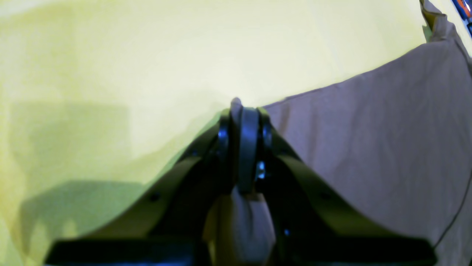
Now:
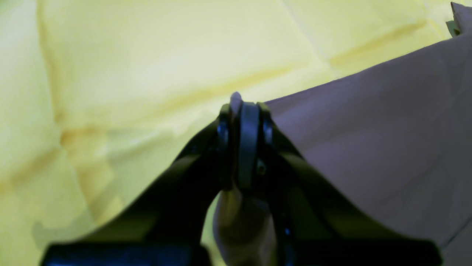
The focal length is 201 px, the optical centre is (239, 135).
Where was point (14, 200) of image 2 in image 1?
out of view
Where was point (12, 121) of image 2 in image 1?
out of view
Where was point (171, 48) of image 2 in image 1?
out of view
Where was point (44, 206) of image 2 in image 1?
out of view
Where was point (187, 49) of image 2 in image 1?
out of view
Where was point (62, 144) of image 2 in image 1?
out of view
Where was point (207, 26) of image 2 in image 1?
out of view
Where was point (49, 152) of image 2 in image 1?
out of view
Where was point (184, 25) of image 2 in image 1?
out of view
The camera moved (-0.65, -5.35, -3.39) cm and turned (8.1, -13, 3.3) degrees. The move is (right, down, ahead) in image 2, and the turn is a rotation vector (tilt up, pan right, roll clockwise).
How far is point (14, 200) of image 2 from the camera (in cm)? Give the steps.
Same point in image 1: out of view, so can't triangulate
Depth by eye ≈ 12.6 cm
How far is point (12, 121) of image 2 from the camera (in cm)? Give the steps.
Same point in image 1: out of view, so can't triangulate
Depth by eye ≈ 13.6 cm
